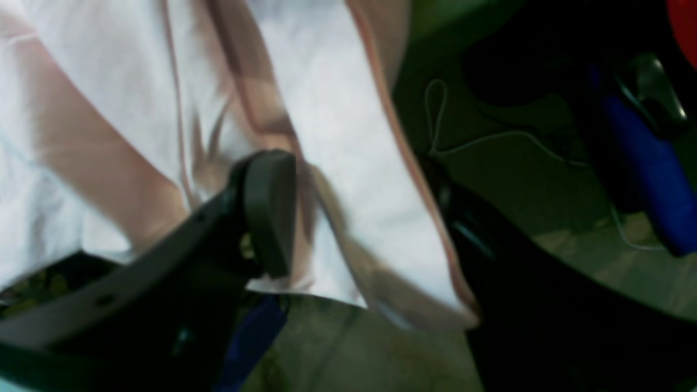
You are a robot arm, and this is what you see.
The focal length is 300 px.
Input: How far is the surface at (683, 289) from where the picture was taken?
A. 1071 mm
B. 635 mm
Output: B
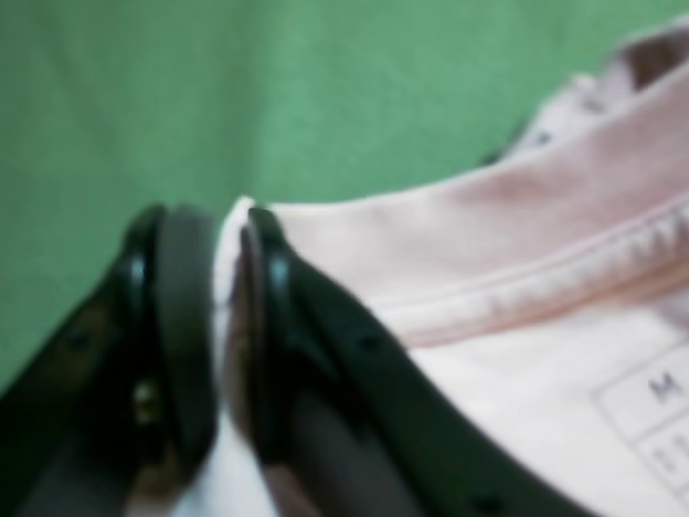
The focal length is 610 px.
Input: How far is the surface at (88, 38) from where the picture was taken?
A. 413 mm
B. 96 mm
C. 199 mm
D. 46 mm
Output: C
